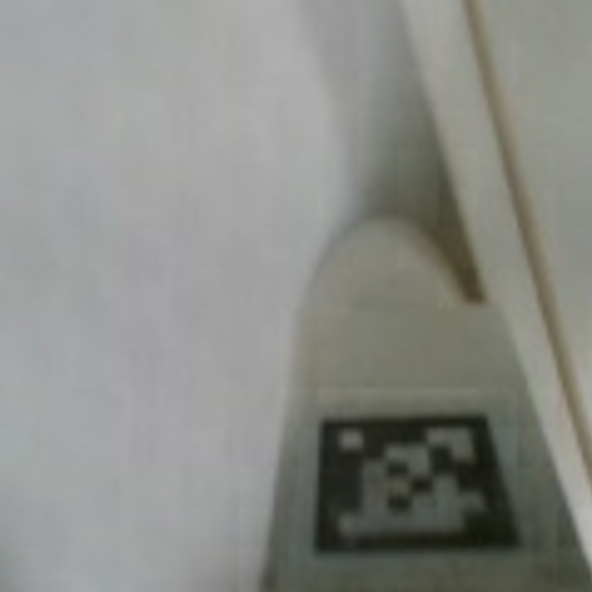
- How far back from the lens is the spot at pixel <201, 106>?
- approximately 13.6 cm
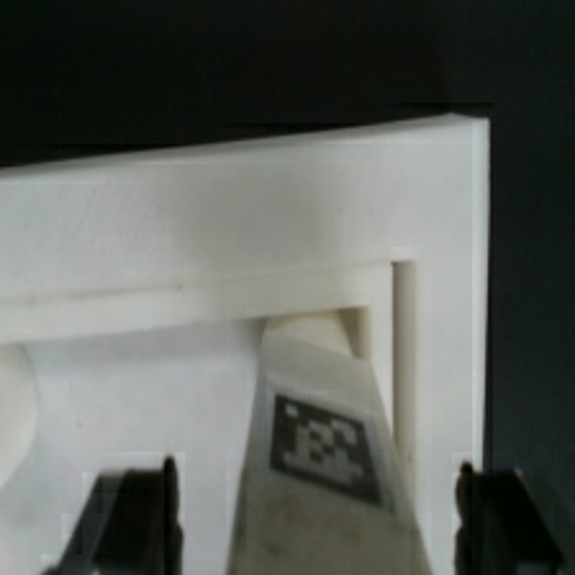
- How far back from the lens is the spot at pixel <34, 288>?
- approximately 11.7 cm
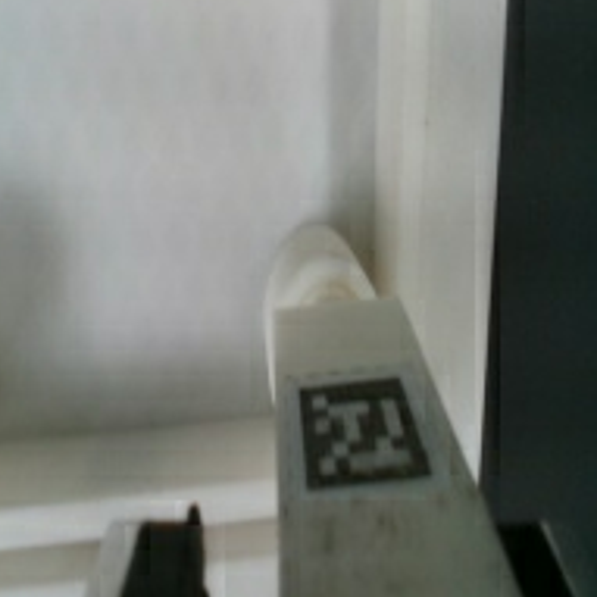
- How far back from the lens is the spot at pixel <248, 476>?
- approximately 13.8 cm
